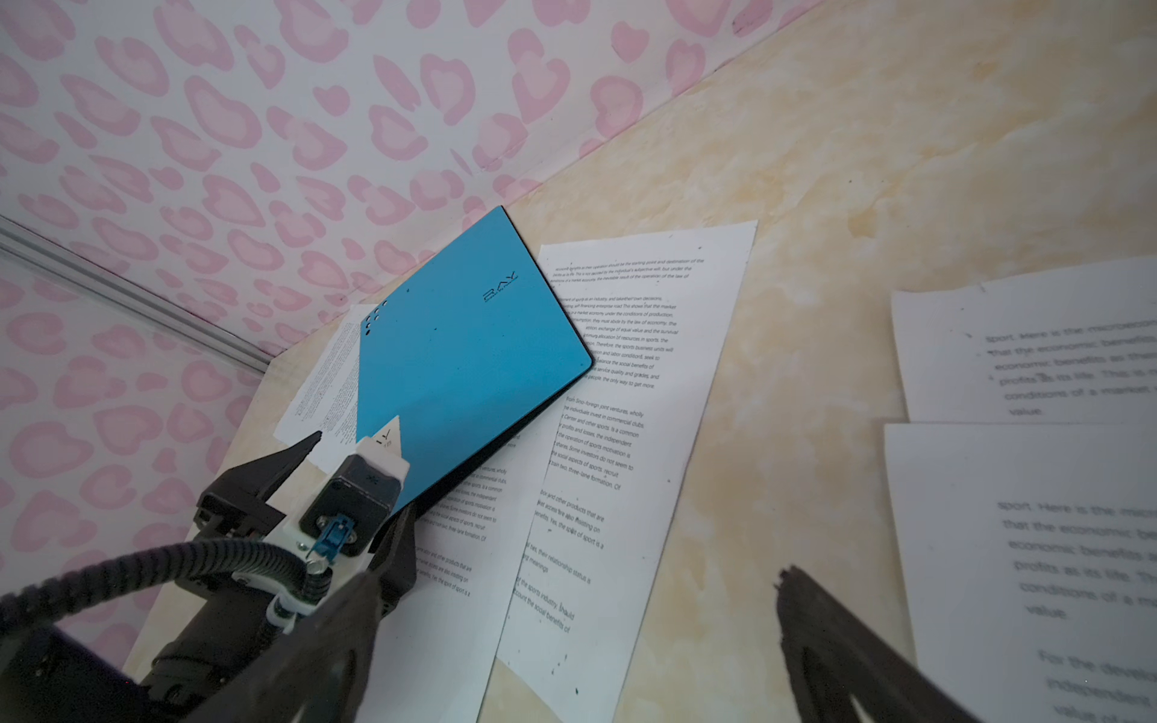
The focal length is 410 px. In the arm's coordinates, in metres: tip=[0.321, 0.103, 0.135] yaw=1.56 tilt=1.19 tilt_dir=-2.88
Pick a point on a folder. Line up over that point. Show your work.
Folder: at (463, 369)
Going straight down, the gripper lands at: (728, 632)
Offset right in the picture ≈ -0.187 m
Offset up in the picture ≈ 0.196 m
Picture right, in the arm's axes = (cos(yaw), sin(yaw)) = (cos(1.56), sin(1.56)) = (0.011, 1.000)
Picture up, in the arm's axes = (-sin(yaw), cos(yaw)) = (-1.000, 0.011)
Move = offset right · picture right + offset up · picture up = -0.187 · (0.011, 1.000) + 0.196 · (-1.000, 0.011) = (-0.198, -0.185) m
New position = tip + move = (0.321, 0.103) + (-0.198, -0.185) = (0.123, -0.082) m
Length of the move = √((-0.198)² + (-0.185)²) = 0.271 m
Lined up before moving (within 0.02 m)? 0.271 ≥ 0.02, so no
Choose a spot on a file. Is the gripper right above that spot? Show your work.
File: at (601, 450)
Going straight down, the gripper lands at: (728, 632)
Offset right in the picture ≈ -0.059 m
Offset up in the picture ≈ 0.095 m
Picture right, in the arm's axes = (cos(yaw), sin(yaw)) = (cos(1.56), sin(1.56)) = (0.011, 1.000)
Picture up, in the arm's axes = (-sin(yaw), cos(yaw)) = (-1.000, 0.011)
Move = offset right · picture right + offset up · picture up = -0.059 · (0.011, 1.000) + 0.095 · (-1.000, 0.011) = (-0.096, -0.058) m
New position = tip + move = (0.321, 0.103) + (-0.096, -0.058) = (0.225, 0.045) m
Length of the move = √((-0.096)² + (-0.058)²) = 0.112 m
Lined up (within 0.02 m)? 0.112 ≥ 0.02, so no
